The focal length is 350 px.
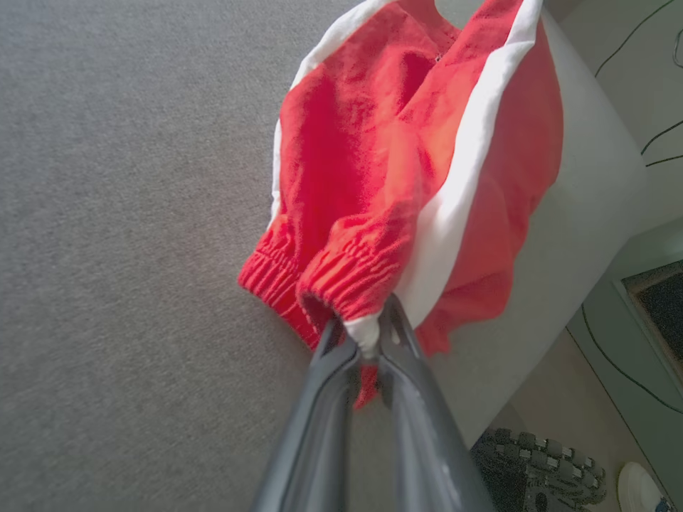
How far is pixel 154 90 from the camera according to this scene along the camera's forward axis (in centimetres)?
15.4

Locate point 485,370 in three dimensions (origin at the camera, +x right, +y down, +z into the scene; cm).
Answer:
(8.8, 7.1, 21.0)

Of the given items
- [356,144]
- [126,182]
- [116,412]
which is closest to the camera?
[116,412]

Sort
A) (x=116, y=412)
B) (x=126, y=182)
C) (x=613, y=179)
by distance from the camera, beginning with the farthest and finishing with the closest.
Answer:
(x=613, y=179) > (x=126, y=182) > (x=116, y=412)

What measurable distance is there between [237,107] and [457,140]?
0.348 feet

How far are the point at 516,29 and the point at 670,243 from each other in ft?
2.057

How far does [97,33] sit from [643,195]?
54.9 cm

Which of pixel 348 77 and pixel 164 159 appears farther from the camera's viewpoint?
pixel 348 77

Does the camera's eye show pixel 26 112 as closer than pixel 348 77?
Yes

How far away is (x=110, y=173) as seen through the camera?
5.35 inches

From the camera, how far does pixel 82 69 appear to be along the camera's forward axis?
14.4cm

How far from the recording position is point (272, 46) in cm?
19.0

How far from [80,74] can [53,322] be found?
10.1cm

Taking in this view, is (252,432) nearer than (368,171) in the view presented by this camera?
Yes

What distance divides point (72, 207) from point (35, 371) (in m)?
0.056

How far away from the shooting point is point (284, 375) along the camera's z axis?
144mm

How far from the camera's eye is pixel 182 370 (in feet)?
0.421

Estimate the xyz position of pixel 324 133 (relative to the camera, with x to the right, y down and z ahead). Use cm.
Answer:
(-0.8, -5.7, 16.1)

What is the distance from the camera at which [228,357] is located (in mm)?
136

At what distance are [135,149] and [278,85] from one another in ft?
0.262

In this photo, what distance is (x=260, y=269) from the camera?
0.433 feet

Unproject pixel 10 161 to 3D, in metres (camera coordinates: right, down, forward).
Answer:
(-0.117, -0.033, 0.123)

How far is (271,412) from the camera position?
13.9 cm
